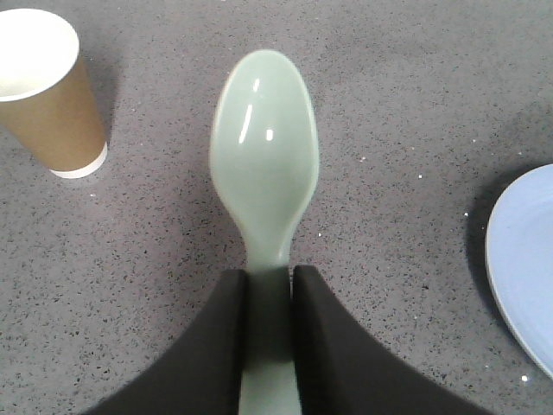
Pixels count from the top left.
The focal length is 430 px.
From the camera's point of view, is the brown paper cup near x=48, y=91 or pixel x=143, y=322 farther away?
pixel x=143, y=322

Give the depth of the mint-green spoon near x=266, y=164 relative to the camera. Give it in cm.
roughly 14.1 centimeters

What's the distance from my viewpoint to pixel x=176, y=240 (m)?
roughly 0.380 meters

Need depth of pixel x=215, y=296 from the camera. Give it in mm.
roughly 97 millimeters

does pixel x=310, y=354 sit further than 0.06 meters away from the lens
yes

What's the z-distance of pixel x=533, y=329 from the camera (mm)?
roughly 344 millimeters

